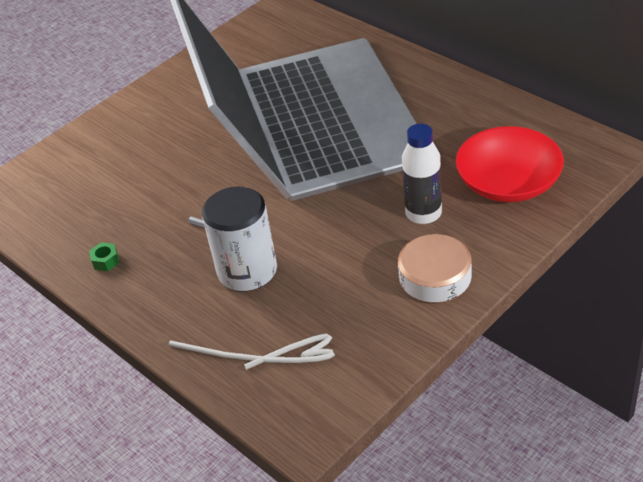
Prompt: The can at (239, 238) nearer to the lens than point (165, 443)?
Response: yes

Prompt: Point (120, 369) nearer to the lens than point (256, 282)?
Response: no

Prompt: Point (346, 75) nearer to the lens than the nut at (102, 252)?
Response: no

Prompt: What depth would a depth sensor at the camera report for the bottle at (421, 176)?
Response: 1.25m

